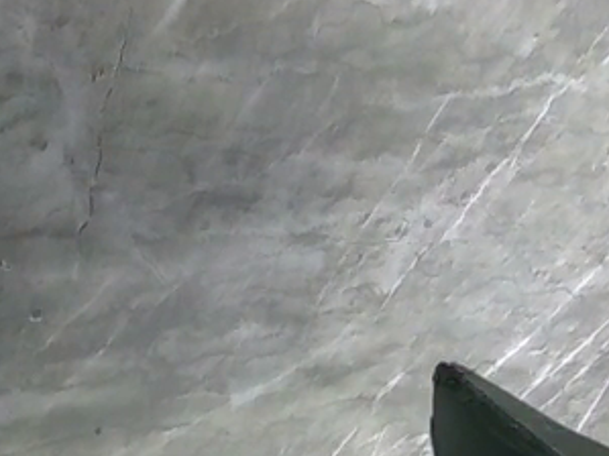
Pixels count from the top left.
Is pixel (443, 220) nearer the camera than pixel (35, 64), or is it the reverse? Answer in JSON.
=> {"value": "pixel (35, 64)"}
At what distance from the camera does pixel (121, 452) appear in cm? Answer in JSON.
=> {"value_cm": 21.0}
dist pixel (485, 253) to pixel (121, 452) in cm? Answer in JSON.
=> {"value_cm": 11.8}
